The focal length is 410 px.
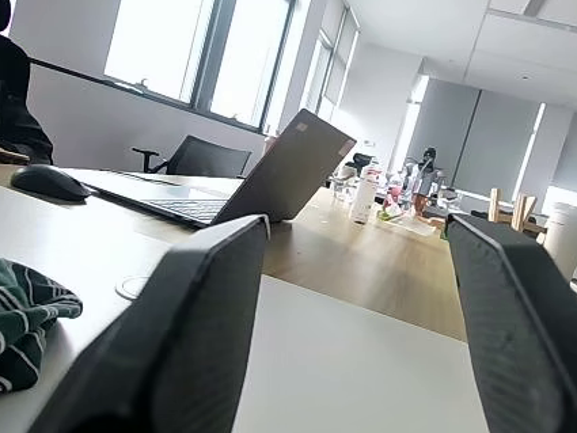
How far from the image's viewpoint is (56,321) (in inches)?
11.05

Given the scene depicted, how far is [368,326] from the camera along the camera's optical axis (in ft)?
1.378

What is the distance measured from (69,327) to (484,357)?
0.276 m

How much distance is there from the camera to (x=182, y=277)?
0.069 meters

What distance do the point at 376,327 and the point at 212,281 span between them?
1.263ft

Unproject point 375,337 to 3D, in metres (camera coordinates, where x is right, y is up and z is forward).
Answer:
(0.086, -0.120, 0.400)

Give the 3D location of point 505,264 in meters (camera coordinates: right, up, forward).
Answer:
(0.036, -0.008, 0.065)

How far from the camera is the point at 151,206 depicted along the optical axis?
0.710 metres

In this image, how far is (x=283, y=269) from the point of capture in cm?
62.6

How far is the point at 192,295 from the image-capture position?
0.216 feet

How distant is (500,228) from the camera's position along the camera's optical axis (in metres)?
0.077

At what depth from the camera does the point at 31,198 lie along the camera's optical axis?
1.876 feet

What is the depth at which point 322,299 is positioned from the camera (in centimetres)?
47.1

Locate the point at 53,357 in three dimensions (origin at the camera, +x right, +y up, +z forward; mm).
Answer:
(-129, -79, 250)
